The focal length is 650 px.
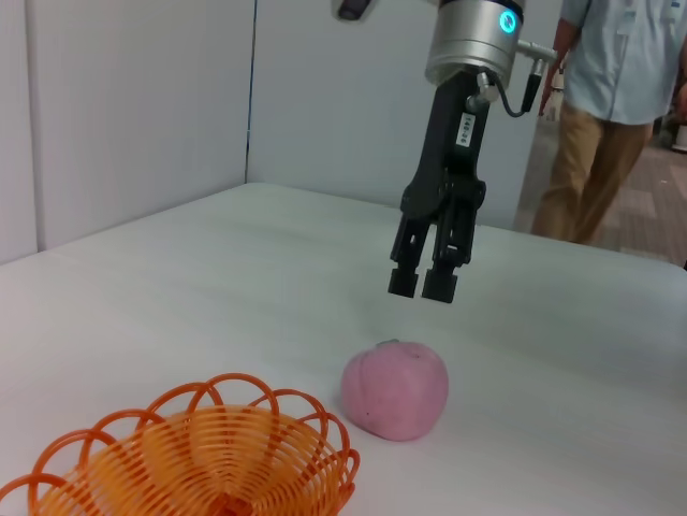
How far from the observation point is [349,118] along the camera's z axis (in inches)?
36.35

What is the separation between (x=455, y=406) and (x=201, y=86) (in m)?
0.554

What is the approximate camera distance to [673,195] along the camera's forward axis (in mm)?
3474

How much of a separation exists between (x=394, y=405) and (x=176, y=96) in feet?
1.753

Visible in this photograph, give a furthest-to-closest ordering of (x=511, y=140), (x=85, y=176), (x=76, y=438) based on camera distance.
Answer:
(x=511, y=140) > (x=85, y=176) > (x=76, y=438)

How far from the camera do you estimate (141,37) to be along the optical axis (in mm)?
702

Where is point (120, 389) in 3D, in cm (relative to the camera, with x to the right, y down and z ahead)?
(-14.1, 8.4, 42.9)

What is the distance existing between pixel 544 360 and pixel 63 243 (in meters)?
0.474

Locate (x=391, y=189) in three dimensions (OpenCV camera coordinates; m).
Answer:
(0.079, -0.102, 0.939)

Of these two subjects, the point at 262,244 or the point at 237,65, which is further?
the point at 237,65

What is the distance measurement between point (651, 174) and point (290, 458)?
4113mm

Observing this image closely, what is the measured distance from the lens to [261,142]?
970 millimetres

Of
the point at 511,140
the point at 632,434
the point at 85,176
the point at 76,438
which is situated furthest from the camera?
the point at 511,140

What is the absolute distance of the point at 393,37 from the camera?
87.3cm

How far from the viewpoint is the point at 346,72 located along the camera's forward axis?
90.4 centimetres

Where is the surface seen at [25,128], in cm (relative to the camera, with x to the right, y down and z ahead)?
(-27.6, -11.8, 58.7)

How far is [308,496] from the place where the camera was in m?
0.321

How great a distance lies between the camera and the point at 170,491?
0.320m

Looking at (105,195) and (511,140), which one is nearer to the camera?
(105,195)

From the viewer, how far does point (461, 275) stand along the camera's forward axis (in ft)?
2.275

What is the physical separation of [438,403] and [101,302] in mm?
302

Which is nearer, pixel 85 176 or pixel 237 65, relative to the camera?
pixel 85 176

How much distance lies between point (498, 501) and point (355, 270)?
1.140 ft
